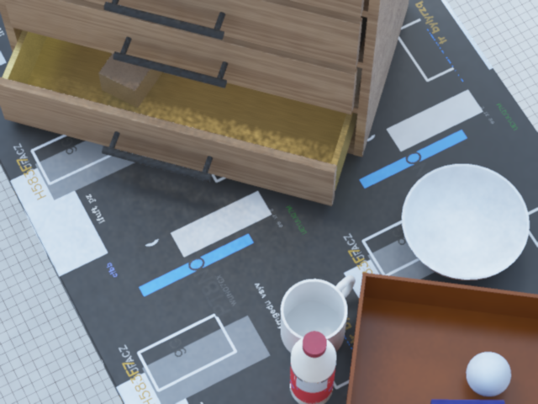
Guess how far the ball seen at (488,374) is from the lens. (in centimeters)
190
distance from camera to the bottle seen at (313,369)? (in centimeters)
183
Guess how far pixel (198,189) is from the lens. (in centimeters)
208
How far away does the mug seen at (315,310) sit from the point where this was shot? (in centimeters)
200
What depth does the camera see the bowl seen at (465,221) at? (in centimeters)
206
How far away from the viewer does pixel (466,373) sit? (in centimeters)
193
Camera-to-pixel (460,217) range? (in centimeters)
206
